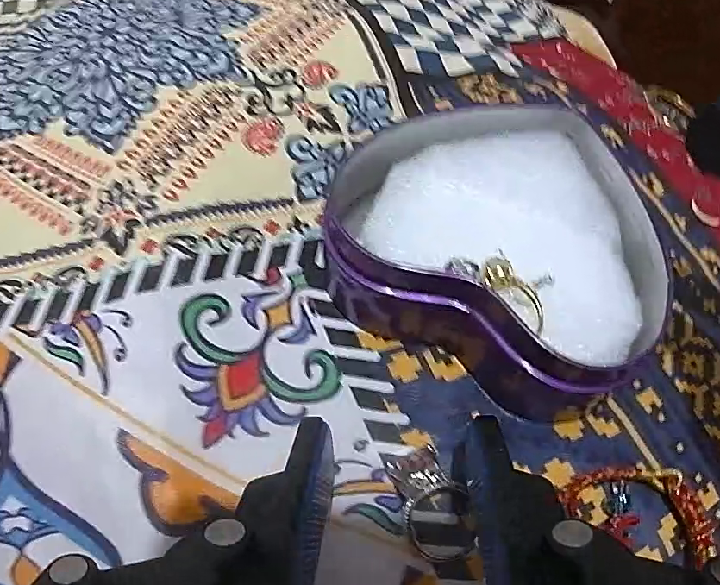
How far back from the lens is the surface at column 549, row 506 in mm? The surface at column 549, row 506 is at a depth of 87 mm.
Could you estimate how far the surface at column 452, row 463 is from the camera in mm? The distance between the camera and the surface at column 452, row 463 comes out to 134 mm.
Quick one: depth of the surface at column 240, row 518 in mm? The scene depth at the surface at column 240, row 518 is 87 mm.
